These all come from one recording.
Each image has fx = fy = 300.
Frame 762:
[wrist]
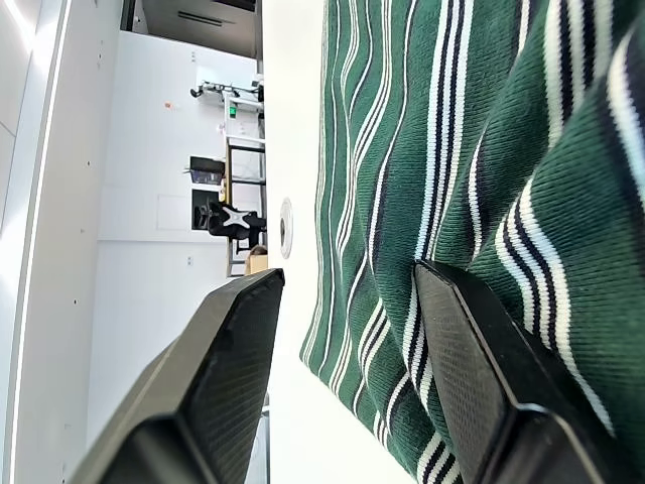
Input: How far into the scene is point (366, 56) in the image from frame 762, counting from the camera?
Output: 15.0cm.
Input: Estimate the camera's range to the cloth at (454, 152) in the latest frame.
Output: 9.4cm.
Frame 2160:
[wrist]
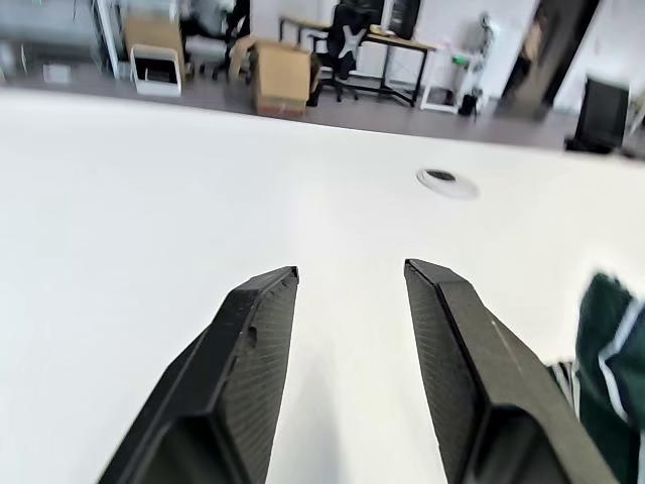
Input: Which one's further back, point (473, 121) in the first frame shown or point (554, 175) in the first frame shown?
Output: Point (473, 121) in the first frame shown.
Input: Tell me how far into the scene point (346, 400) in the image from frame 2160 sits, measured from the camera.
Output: 14.9cm.
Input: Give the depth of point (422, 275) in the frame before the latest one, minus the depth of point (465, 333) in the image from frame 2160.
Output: 3.2cm.
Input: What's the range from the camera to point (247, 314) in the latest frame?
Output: 6.7cm.
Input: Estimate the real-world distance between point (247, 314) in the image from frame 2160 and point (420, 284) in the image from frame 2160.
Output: 4.5cm.
